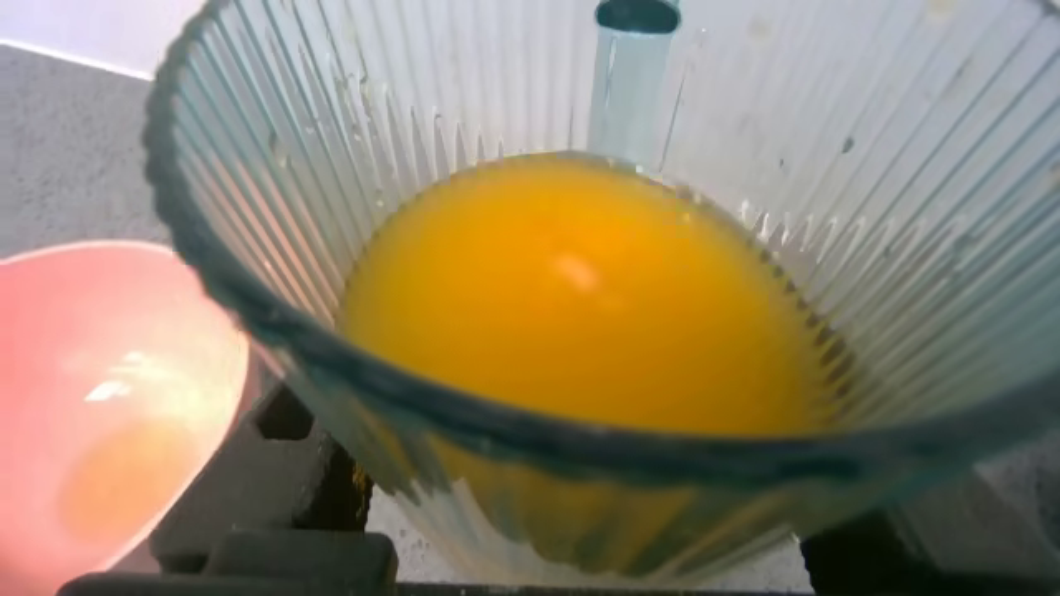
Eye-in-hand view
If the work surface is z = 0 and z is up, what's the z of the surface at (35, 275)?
7 cm
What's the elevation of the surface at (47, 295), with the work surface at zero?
6 cm
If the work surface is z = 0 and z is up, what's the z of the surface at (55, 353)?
4 cm
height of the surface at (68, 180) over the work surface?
0 cm
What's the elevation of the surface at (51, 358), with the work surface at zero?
4 cm
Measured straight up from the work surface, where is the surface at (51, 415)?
2 cm
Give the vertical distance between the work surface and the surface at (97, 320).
5 cm
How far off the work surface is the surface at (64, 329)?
4 cm
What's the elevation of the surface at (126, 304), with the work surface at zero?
5 cm
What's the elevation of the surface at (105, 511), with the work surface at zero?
0 cm
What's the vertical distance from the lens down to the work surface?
24 cm
